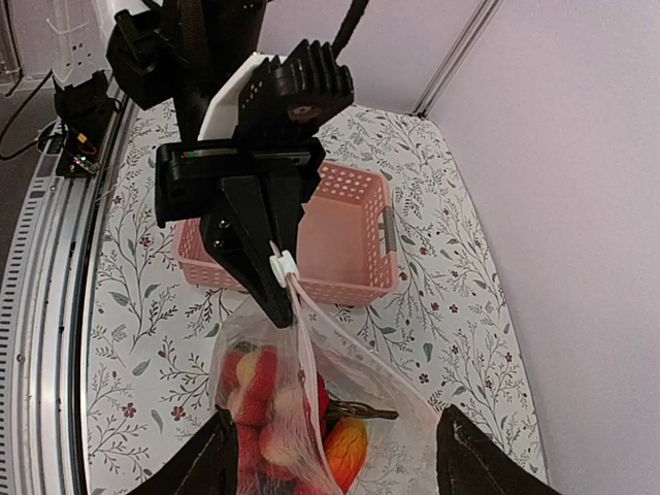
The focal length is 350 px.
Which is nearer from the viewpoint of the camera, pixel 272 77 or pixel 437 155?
pixel 272 77

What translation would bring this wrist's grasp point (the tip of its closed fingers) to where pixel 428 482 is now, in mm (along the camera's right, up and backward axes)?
(136, -283, -313)

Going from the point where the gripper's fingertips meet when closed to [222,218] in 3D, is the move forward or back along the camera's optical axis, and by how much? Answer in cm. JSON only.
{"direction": "forward", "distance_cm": 8.1}

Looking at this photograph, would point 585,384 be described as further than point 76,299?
Yes

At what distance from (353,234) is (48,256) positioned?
484mm

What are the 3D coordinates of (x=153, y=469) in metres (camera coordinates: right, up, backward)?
(-0.212, -0.266, -0.321)

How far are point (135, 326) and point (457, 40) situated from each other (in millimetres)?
870

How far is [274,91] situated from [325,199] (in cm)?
48.5

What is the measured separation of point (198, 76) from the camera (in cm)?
19.5

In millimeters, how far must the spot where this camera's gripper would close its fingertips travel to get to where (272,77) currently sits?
115

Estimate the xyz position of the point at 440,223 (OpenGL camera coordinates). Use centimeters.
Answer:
(21.6, 4.3, -67.1)

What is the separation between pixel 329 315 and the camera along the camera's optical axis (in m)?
0.500

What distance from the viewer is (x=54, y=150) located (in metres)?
0.474

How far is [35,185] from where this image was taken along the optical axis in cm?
43.3

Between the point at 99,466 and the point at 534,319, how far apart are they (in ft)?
2.365

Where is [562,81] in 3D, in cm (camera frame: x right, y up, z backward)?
(41.5, 29.3, -49.0)

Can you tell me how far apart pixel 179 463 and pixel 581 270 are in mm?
611

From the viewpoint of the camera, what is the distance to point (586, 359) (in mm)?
455

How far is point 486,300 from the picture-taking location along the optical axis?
609mm

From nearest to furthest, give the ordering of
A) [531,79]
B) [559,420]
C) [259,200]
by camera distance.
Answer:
[259,200]
[559,420]
[531,79]

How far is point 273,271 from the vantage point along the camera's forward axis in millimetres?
170

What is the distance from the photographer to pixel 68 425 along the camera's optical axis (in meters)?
0.307

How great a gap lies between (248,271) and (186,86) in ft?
0.460

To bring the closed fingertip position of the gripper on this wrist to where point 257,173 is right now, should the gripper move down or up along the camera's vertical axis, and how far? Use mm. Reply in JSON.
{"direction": "up", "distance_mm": 90}

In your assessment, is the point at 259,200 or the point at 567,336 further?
the point at 567,336

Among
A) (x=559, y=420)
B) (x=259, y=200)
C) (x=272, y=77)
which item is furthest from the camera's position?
(x=559, y=420)

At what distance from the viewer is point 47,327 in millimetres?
352
